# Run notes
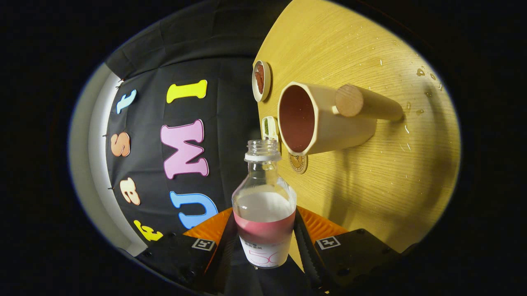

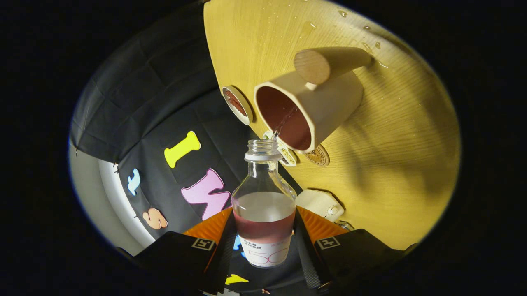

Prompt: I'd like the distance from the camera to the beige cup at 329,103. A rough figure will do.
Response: Approximately 10 cm

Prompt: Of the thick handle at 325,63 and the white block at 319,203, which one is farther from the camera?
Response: The white block

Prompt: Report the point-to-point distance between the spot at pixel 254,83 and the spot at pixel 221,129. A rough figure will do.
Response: Approximately 53 cm

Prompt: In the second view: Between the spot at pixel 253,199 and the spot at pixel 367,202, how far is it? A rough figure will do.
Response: Approximately 34 cm

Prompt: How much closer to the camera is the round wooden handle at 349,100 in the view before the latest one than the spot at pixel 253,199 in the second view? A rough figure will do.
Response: 3 cm

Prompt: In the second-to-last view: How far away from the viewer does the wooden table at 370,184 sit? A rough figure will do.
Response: Approximately 15 cm

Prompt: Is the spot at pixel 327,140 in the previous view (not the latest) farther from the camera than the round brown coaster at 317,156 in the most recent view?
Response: No

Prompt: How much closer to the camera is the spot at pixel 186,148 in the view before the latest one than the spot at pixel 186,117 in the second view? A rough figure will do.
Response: 17 cm

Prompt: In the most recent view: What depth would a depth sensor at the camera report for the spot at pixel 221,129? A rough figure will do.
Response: Approximately 79 cm

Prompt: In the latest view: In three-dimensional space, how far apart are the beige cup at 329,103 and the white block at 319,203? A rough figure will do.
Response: Approximately 36 cm

